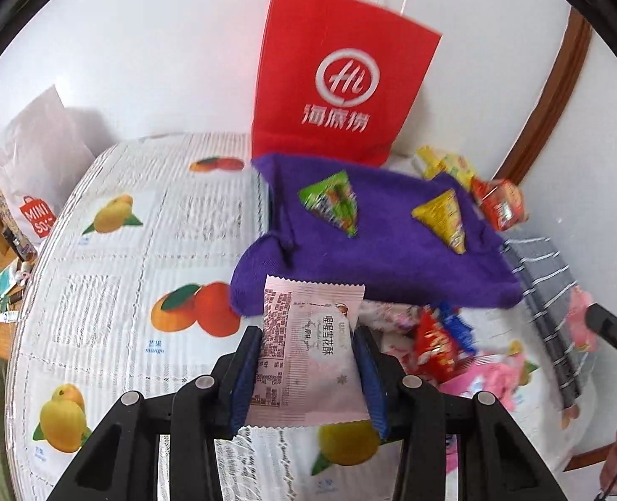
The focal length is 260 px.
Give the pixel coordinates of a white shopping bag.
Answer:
[38,172]

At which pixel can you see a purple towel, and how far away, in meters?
(378, 261), 0.283 meters

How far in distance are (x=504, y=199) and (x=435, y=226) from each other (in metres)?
0.244

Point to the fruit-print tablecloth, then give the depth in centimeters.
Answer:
[114, 278], 20.4 centimeters

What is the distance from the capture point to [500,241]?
0.306 metres

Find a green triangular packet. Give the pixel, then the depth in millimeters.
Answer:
(333, 202), 278 millimeters

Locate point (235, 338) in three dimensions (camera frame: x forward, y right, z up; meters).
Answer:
(0.196, -0.060, -0.071)

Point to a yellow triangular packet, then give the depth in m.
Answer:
(444, 219), 0.316 m

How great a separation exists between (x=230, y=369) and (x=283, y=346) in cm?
3.0

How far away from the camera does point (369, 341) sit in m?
0.101

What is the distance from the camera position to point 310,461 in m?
0.141

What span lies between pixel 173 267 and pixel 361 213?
23.3cm

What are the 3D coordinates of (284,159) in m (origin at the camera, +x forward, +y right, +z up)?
(0.331, -0.031, 0.122)

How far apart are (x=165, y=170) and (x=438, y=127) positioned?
0.545m

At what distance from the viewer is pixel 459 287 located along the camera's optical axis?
0.239m

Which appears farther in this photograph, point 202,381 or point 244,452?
point 244,452

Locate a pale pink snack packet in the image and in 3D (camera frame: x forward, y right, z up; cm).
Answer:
(307, 353), at (10.5, -0.1, -4.4)

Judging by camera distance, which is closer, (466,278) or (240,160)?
(466,278)

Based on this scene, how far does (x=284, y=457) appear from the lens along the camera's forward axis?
0.141 m

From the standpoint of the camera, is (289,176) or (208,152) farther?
(208,152)

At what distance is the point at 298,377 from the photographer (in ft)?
0.330

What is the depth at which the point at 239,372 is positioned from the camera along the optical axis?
8.2 cm

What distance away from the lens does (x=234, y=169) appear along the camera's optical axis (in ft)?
1.163
